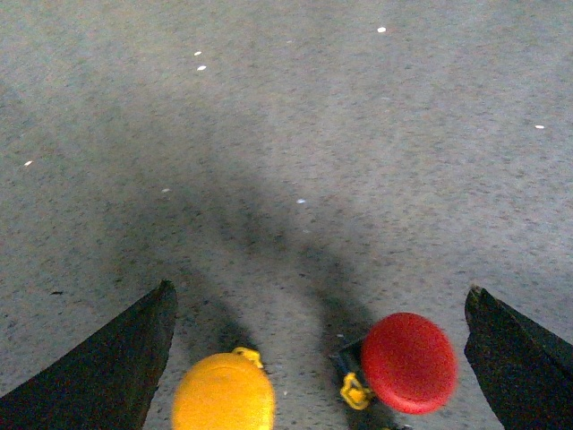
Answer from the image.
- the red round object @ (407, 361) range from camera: 14.2 cm
